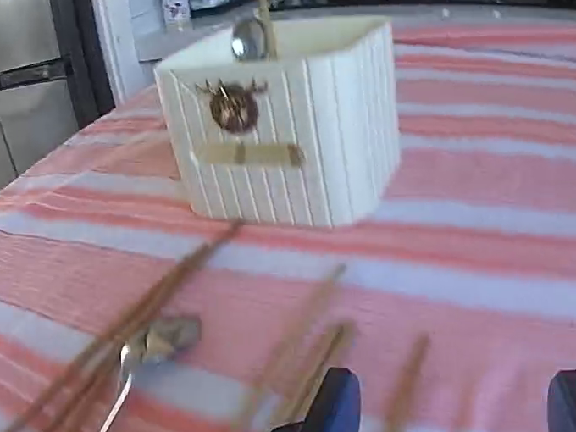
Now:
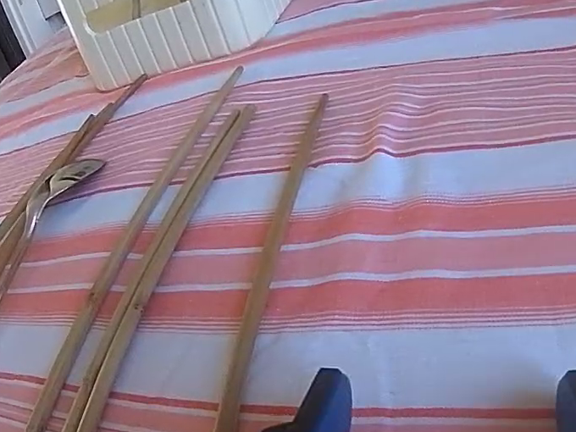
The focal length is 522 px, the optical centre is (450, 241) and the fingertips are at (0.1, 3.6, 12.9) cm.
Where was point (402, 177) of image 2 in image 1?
out of view
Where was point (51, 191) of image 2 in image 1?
[147, 350]
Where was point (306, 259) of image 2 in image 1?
out of view
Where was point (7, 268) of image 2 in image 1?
[97, 409]
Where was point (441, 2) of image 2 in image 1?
[543, 228]
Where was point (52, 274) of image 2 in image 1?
out of view
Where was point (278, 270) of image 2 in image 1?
out of view
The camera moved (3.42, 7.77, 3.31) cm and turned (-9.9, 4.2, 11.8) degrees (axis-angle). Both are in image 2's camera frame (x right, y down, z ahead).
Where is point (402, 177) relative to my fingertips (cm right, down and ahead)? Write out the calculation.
Same point in image 1: out of view, so can't triangulate
Depth by eye ~ 19.4 cm
Right of the camera = (x - centre x) * depth / focal length = (402 - 450) * 19.4 / 522 = -1.8 cm
Down from the camera = (y - centre y) * depth / focal length = (177 - 241) * 19.4 / 522 = -2.4 cm
Offset = (right, down, depth) - fingertips = (-1.8, -2.4, 19.4) - (0.1, 3.6, 12.9) = (-1.9, -6.0, 6.5) cm
Would the fingertips close on that exact spot? no
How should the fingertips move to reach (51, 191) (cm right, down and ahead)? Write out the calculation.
Same point in image 1: (147, 350)
Lens distortion: too large to triangulate
Depth by eye ~ 21.4 cm
Right of the camera ~ -21.0 cm
Down from the camera ~ -2.6 cm
Offset = (right, down, depth) - fingertips = (-21.0, -2.6, 21.4) - (0.1, 3.6, 12.9) = (-21.1, -6.2, 8.5) cm
Would the fingertips close on that exact spot? no
